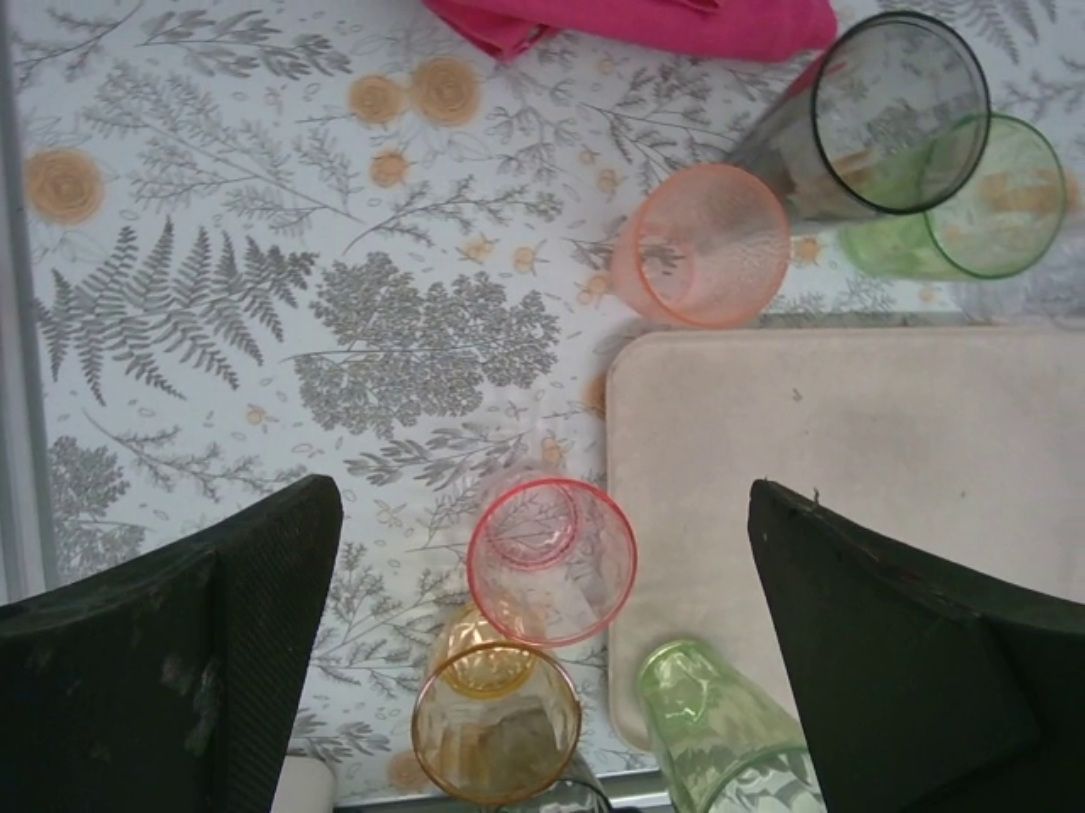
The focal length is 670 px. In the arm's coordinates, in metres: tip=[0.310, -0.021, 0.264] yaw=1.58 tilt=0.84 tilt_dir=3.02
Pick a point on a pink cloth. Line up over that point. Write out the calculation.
Pink cloth: pixel (736, 29)
Going straight down, the gripper lands at: (485, 424)
Error right in the picture ≈ 0.142 m
Error up in the picture ≈ 0.230 m
Picture right, in the arm's axes = (cos(yaw), sin(yaw)) = (cos(1.58), sin(1.58)) = (-0.009, 1.000)
Picture up, in the arm's axes = (-sin(yaw), cos(yaw)) = (-1.000, -0.009)
Move = error right × picture right + error up × picture up = 0.142 × (-0.009, 1.000) + 0.230 × (-1.000, -0.009) = (-0.231, 0.140) m
New position = tip + move = (0.310, -0.021) + (-0.231, 0.140) = (0.079, 0.119) m
Distance to move = √((-0.231)² + 0.140²) = 0.270 m
Lined up before the move (within 0.02 m)? 0.270 ≥ 0.02, so no
